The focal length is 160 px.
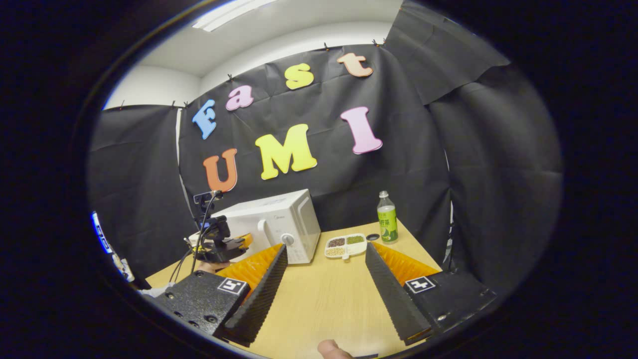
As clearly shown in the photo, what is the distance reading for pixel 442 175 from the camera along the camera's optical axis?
67.9 centimetres

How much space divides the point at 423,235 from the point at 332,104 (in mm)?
1020

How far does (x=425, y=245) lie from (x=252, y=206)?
1012mm

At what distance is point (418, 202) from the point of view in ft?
2.448

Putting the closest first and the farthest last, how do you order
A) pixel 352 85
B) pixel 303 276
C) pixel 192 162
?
pixel 303 276, pixel 352 85, pixel 192 162

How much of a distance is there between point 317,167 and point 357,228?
41.4cm

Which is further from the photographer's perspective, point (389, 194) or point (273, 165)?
point (273, 165)

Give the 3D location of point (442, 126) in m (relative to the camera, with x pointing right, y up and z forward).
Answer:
(0.609, 0.321, 0.573)

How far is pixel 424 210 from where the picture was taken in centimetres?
74.0

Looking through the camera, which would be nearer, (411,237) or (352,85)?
(411,237)

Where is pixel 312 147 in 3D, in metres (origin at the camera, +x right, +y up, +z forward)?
(-0.044, 0.216, 0.835)

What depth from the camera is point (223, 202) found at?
94.5 centimetres

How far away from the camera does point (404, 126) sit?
2.329 ft

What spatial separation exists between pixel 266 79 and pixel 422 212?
138.3cm

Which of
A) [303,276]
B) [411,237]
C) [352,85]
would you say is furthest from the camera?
[352,85]

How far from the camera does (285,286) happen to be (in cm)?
37.4

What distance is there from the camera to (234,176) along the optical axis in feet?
3.079

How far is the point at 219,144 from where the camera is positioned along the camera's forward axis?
3.002 feet

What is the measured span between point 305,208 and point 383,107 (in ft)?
2.317

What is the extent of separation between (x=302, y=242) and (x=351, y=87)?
35.88 inches

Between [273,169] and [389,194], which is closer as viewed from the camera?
[389,194]

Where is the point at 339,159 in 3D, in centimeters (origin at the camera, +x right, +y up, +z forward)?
(9.6, 13.3, 80.3)

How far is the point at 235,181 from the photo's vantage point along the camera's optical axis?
94.2 cm
